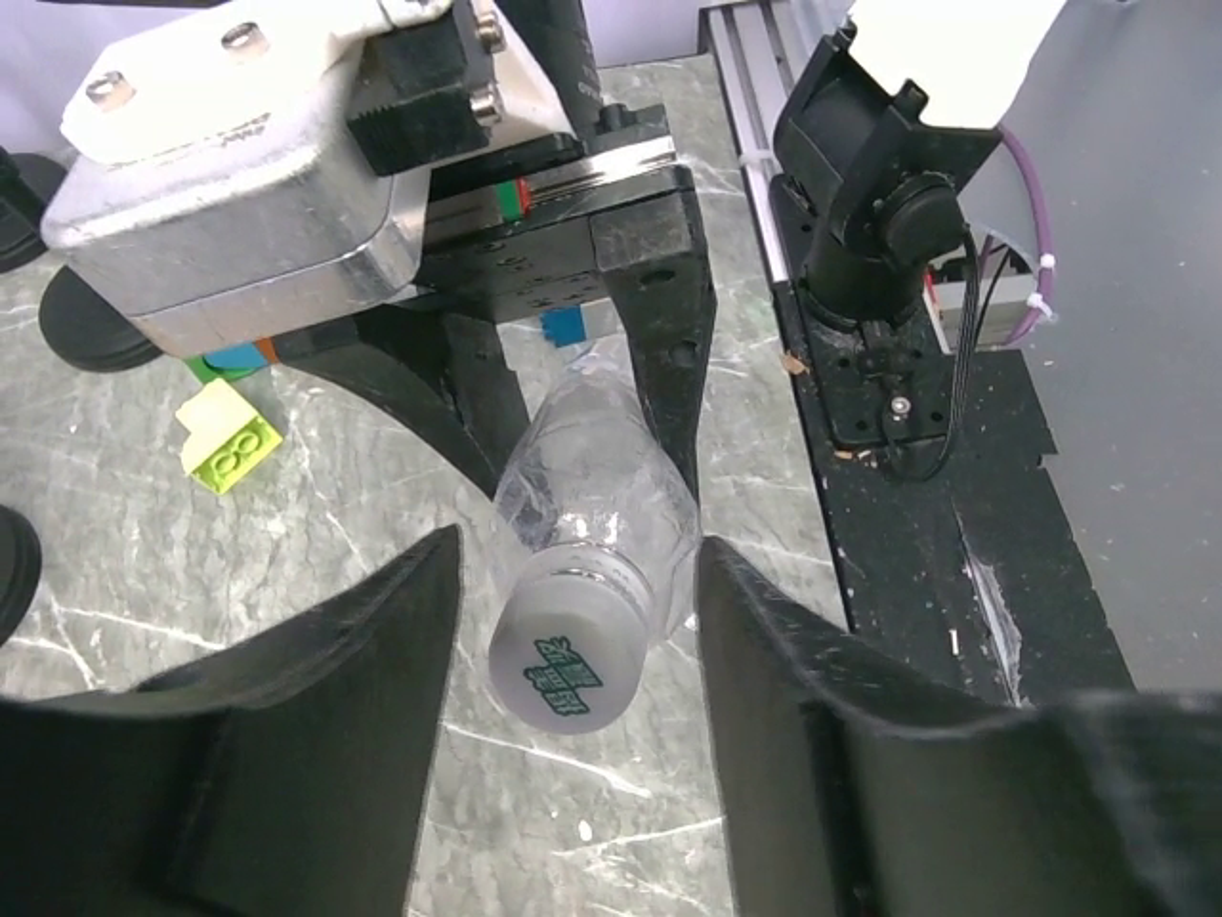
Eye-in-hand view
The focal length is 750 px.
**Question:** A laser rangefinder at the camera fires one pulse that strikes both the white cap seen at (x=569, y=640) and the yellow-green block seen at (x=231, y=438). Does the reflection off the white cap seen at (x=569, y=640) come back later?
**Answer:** no

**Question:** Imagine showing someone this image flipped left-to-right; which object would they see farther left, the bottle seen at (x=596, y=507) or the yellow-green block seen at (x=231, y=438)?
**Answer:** the bottle

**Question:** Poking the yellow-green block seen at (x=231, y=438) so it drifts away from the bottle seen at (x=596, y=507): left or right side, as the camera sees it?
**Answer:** right

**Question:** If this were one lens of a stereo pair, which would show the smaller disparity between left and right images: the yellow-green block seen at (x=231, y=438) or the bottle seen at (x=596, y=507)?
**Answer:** the yellow-green block

